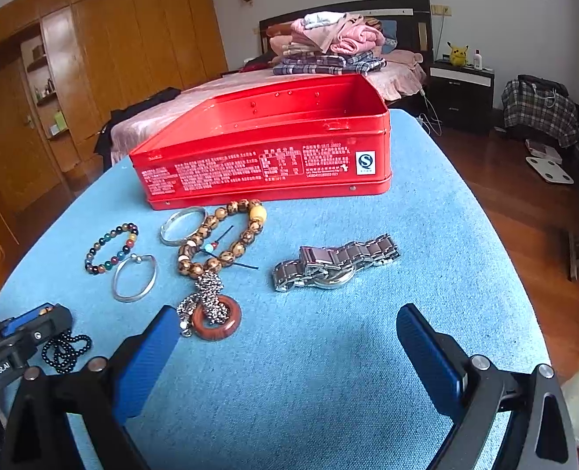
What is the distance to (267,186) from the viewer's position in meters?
0.226

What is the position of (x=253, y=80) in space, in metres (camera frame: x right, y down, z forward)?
(-0.222, -0.950, 1.457)

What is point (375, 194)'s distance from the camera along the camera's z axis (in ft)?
0.712

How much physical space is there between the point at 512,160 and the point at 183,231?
1.803 meters

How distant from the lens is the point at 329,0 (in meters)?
1.855

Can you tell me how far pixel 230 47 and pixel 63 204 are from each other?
2.926m

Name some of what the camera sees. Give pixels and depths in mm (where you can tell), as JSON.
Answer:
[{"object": "wooden floor", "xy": [508, 203], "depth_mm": 919}, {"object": "multicoloured bead bracelet", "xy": [112, 249]}, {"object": "blue-covered table", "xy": [332, 370], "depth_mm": 116}, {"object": "red tin box", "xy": [270, 150], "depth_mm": 204}, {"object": "steel watch", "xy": [334, 264], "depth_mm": 154}, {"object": "red ring pendant", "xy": [215, 313]}]

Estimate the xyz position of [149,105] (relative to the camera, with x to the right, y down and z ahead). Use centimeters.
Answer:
(-100.0, -92.2, 158.0)

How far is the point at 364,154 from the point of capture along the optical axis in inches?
7.68

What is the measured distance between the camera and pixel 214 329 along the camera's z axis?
13.6 cm

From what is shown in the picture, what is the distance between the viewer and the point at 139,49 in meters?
2.290

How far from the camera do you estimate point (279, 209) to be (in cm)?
22.4

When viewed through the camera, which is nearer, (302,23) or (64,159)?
(302,23)

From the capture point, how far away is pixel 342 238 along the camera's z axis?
7.26 inches

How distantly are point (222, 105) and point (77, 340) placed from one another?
1.279 feet

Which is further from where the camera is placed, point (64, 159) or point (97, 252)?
point (64, 159)

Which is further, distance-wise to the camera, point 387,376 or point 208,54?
point 208,54

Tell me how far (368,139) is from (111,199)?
339 mm
